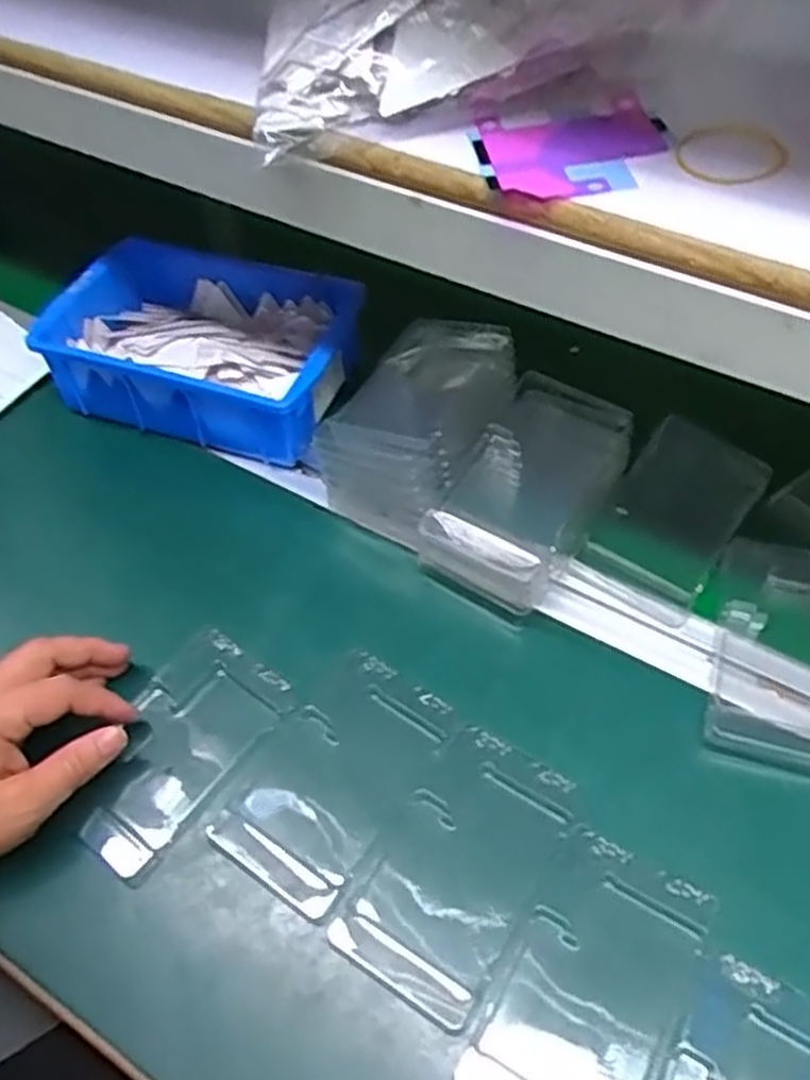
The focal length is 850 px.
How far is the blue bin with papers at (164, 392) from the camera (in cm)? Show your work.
Endpoints: (35, 320), (344, 382)
Actual size ~ 21.8 cm
Size in the image = sqrt((344 - 35)**2 + (382 - 320)**2) = 315 px
Distance from the camera = focal length * actual size / size in the image = 850 * 21.8 / 315 = 58.8 cm
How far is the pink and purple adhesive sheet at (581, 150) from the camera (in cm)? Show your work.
Endpoints: (480, 167), (666, 138)
Actual size ~ 7.8 cm
Size in the image = sqrt((666 - 480)**2 + (167 - 138)**2) = 188 px
Distance from the camera = focal length * actual size / size in the image = 850 * 7.8 / 188 = 35.3 cm
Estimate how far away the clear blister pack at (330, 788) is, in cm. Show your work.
Endpoints: (397, 673), (258, 881)
Actual size ~ 12.8 cm
Size in the image = sqrt((397 - 258)**2 + (881 - 673)**2) = 250 px
Distance from the camera = focal length * actual size / size in the image = 850 * 12.8 / 250 = 43.5 cm
